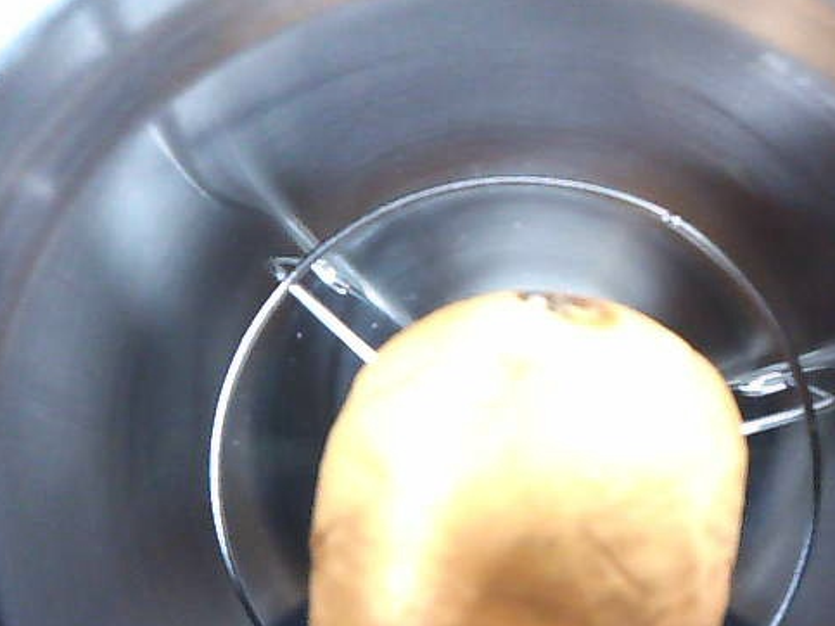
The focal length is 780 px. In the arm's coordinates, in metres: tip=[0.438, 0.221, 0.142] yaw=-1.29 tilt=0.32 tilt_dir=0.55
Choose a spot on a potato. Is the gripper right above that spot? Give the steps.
Potato: pixel (524, 564)
Going straight down, the gripper lands at: (509, 593)
Offset right in the image ≈ 0.005 m
Offset up in the image ≈ 0.017 m
Image right, in the arm's axes = (cos(yaw), sin(yaw)) = (cos(-1.29), sin(-1.29)) = (0.277, -0.961)
Image up, in the arm's axes = (-sin(yaw), cos(yaw)) = (0.961, 0.277)
Move = offset right · image right + offset up · image up = 0.005 · (0.277, -0.961) + 0.017 · (0.961, 0.277) = (0.018, 0.000) m
New position = tip + move = (0.438, 0.221) + (0.018, 0.000) = (0.456, 0.221) m
Distance to move = √(0.018² + 0.000²) = 0.018 m
Lined up (within 0.02 m)? 0.018 < 0.02, so yes
